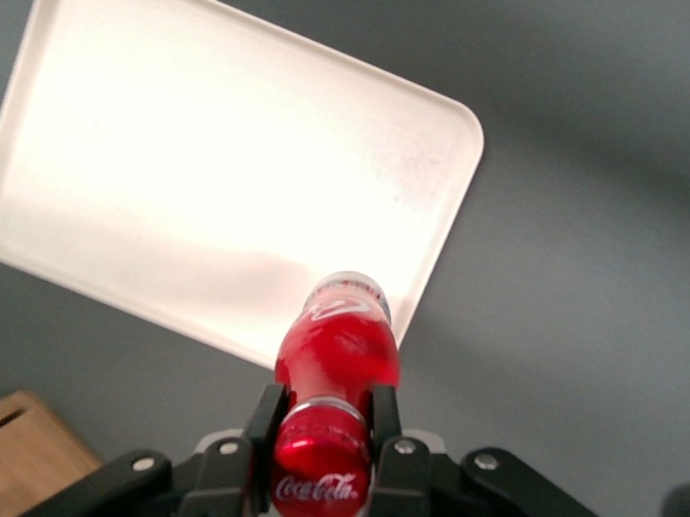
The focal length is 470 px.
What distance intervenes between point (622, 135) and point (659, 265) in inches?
4.70

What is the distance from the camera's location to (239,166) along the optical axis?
1.286 ft

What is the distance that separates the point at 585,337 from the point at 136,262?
0.40m

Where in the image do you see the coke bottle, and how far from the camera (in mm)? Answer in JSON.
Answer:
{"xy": [337, 355], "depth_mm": 169}

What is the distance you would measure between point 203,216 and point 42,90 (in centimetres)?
16.7

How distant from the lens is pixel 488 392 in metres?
0.42

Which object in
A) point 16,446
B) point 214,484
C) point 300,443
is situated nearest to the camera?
point 214,484

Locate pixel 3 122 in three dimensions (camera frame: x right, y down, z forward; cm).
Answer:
(-28.4, -11.3, 38.6)

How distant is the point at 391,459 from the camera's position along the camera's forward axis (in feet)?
0.34

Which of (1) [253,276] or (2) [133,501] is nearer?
(2) [133,501]

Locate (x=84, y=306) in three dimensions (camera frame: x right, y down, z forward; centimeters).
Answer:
(-22.8, 4.2, 40.9)

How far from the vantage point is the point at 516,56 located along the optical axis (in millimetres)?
380

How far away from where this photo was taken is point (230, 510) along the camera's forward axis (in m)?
0.09

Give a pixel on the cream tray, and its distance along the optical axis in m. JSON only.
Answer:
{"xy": [190, 191], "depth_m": 0.395}

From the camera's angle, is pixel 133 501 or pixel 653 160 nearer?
pixel 133 501

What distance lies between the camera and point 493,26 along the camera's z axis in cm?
37.7

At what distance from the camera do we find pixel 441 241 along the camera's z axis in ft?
1.31

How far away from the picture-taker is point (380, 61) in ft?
1.25

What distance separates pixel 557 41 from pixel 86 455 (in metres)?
0.54
